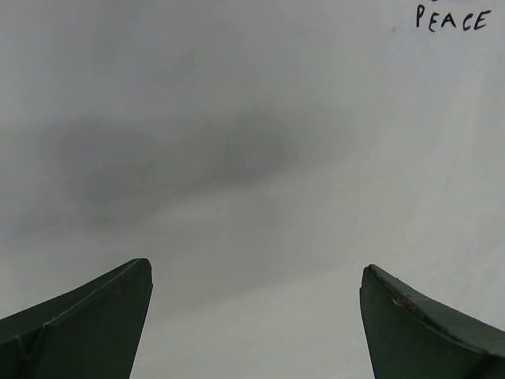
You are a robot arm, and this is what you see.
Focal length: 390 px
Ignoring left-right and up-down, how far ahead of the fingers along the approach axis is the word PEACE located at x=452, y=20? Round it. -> Roughly 13 cm.
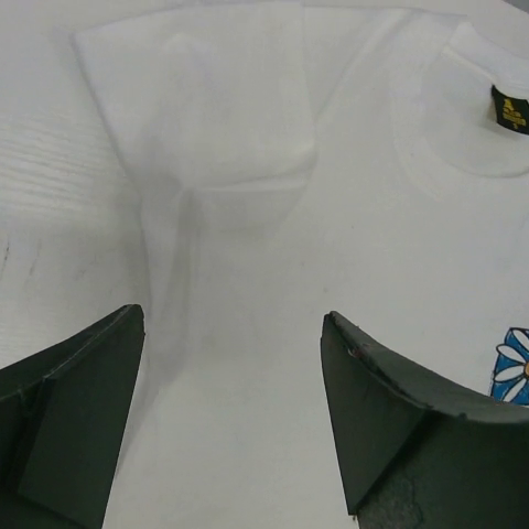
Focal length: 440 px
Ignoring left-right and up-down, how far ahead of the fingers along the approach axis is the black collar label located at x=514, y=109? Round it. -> Roughly 21 cm.
